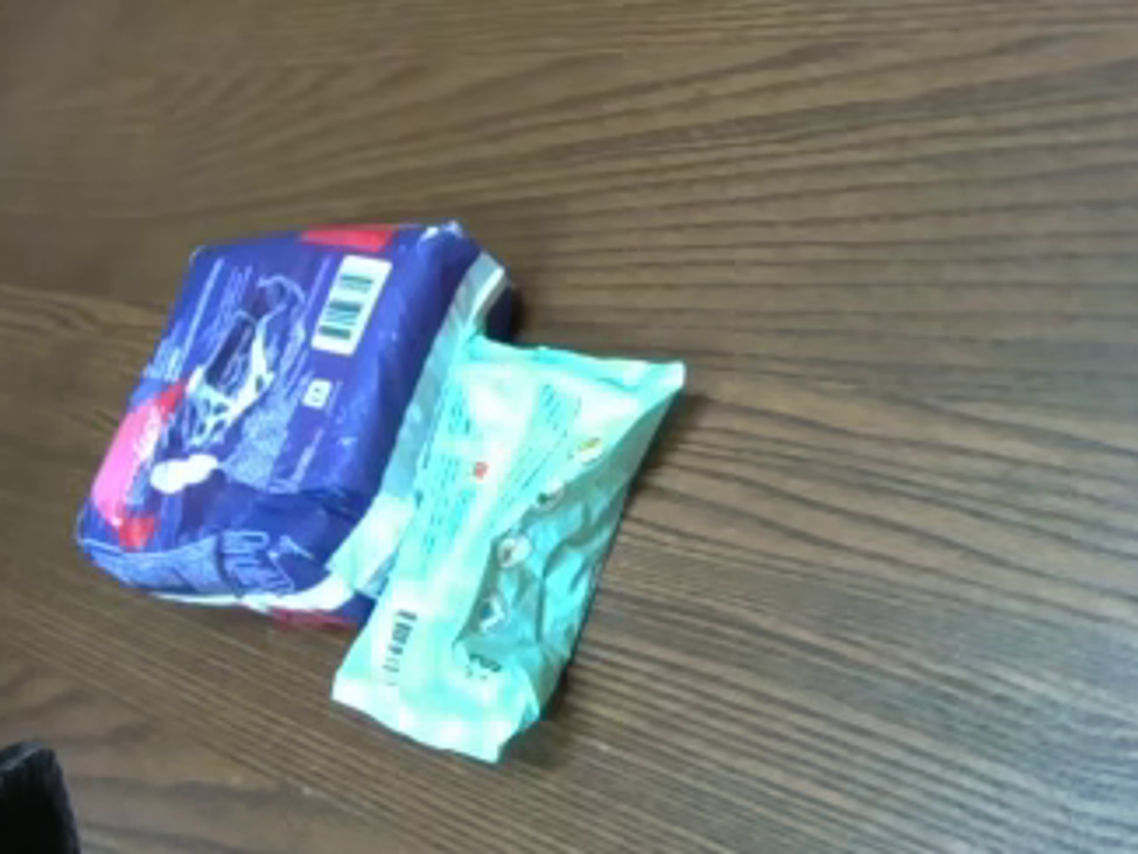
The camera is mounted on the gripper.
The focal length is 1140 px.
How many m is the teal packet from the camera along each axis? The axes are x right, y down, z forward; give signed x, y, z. (-0.019, 0.006, 0.338)
